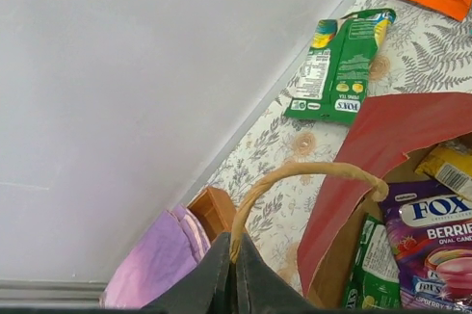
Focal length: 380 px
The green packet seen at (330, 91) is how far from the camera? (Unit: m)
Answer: 0.538 m.
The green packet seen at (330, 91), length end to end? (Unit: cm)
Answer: 16.2 cm.
